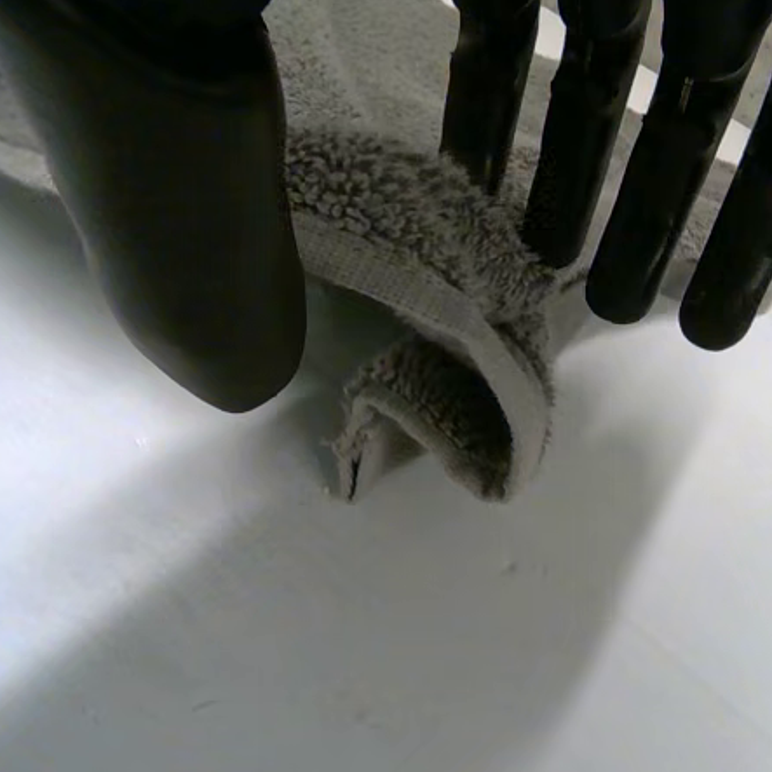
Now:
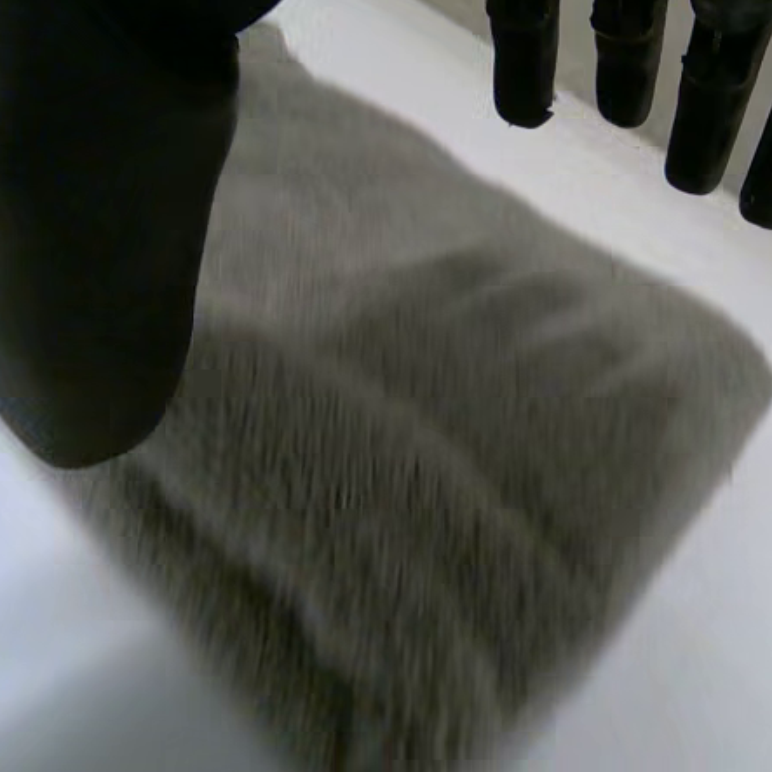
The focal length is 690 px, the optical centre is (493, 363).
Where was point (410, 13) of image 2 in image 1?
out of view
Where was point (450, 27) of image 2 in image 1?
out of view
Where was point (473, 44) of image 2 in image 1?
out of view
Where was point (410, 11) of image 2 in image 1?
out of view
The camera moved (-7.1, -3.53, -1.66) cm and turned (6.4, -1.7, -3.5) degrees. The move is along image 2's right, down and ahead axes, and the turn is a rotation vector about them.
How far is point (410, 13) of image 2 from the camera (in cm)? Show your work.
Same point in image 1: out of view, so can't triangulate
Depth by eye ≈ 69.6 cm
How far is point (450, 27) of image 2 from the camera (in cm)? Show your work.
Same point in image 1: out of view, so can't triangulate
Depth by eye ≈ 73.2 cm
